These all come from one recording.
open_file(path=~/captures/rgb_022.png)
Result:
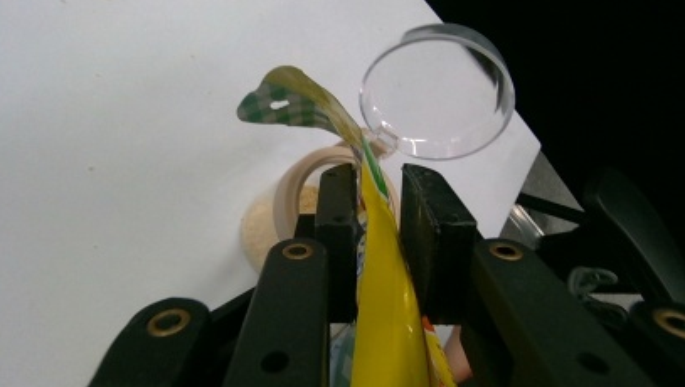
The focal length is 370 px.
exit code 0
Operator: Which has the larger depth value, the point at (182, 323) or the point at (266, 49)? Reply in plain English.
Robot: Looks like the point at (266, 49).
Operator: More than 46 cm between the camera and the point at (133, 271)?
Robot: No.
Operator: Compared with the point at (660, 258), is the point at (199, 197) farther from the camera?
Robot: No.
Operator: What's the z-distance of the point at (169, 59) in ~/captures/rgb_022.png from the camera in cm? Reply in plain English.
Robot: Roughly 27.9 cm.
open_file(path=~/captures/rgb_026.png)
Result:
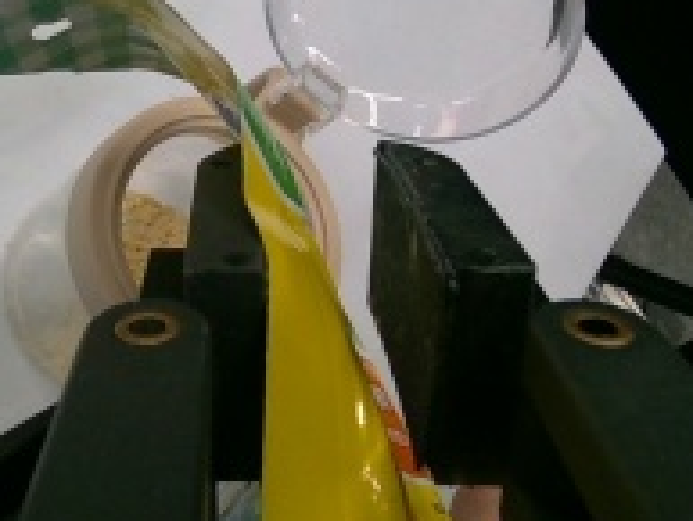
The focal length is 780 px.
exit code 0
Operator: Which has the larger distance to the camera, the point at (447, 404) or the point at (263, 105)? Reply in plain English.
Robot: That's the point at (263, 105).
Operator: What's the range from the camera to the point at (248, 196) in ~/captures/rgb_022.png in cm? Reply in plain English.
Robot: 28.3 cm, roughly.
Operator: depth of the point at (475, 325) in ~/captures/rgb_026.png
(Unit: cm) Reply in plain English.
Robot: 8.3 cm or so.
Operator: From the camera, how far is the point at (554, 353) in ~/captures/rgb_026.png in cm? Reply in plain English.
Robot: The camera is 7.5 cm from the point at (554, 353) in ~/captures/rgb_026.png.
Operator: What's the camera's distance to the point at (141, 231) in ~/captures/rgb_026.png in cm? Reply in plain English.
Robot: Looks like 29.6 cm.
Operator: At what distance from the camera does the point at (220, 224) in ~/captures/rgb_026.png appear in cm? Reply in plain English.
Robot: 9.1 cm or so.
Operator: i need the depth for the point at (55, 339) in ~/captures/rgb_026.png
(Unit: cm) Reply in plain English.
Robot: The camera is 26.8 cm from the point at (55, 339) in ~/captures/rgb_026.png.
